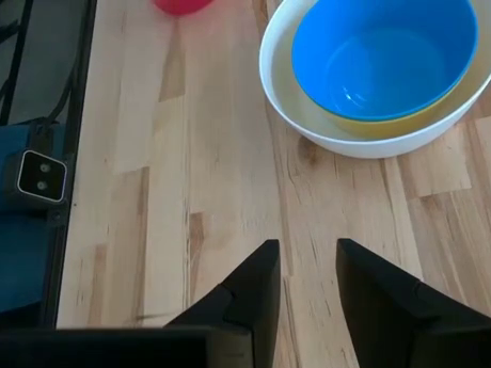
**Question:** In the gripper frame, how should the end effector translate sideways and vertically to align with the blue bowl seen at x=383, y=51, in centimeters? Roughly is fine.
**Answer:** 7 centimeters to the right, 7 centimeters up

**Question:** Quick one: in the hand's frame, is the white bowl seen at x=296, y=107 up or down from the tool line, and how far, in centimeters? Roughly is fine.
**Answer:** 3 centimeters up

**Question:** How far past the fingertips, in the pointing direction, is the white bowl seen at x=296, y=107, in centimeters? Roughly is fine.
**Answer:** 15 centimeters

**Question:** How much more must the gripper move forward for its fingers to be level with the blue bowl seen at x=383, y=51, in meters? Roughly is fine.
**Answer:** 0.20 meters

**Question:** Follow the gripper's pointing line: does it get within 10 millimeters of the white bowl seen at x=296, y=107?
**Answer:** nope

